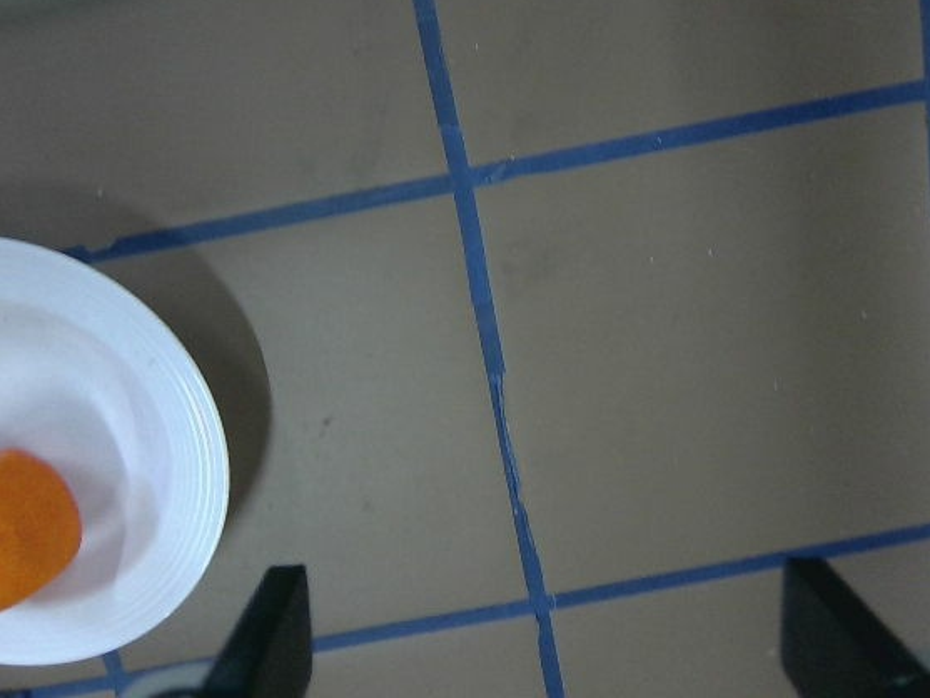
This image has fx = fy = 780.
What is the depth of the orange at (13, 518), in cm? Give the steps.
Real span ~ 7.5 cm
Edge pixels: (13, 450), (13, 605)
Span in the image = 605 - 450 = 155 px
Distance = focal length * real span / span in the image = 780 * 7.5 / 155 = 37.7 cm
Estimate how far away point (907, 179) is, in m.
0.393
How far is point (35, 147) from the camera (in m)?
0.380
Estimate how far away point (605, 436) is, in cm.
42.3
